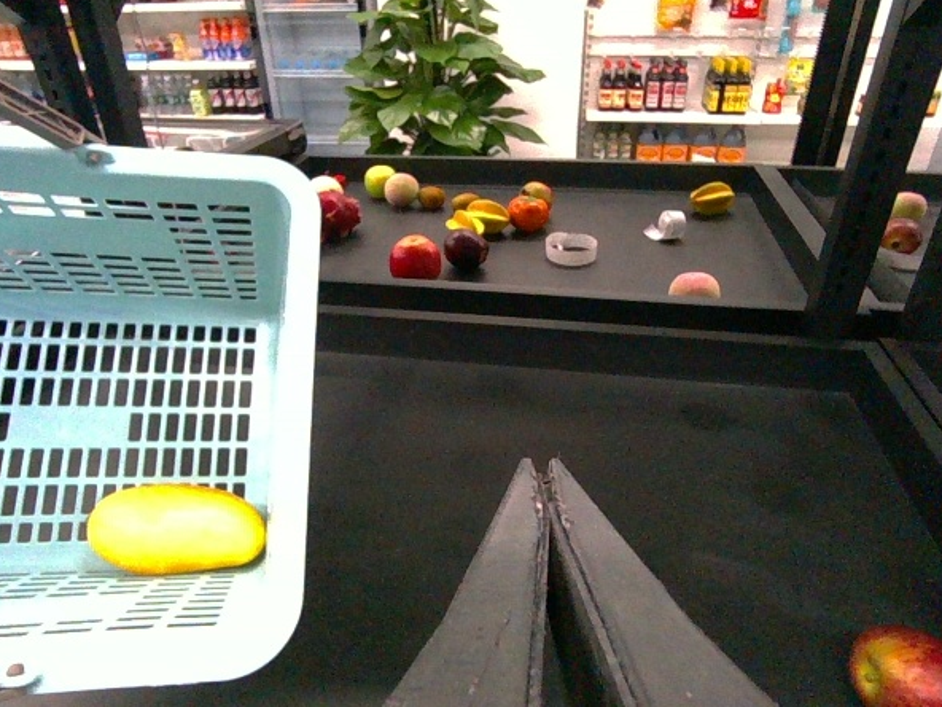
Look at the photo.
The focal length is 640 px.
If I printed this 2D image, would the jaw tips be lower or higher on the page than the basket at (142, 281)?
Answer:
lower
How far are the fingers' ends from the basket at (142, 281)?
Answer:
44.7 centimeters
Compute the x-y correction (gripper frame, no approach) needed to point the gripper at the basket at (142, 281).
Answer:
left 25.3 centimeters, down 13.0 centimeters
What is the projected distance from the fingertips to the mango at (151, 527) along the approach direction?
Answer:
21.8 centimeters
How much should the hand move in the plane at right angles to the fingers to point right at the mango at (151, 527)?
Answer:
left 22.0 centimeters, down 24.9 centimeters
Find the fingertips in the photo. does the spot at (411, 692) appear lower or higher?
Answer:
lower
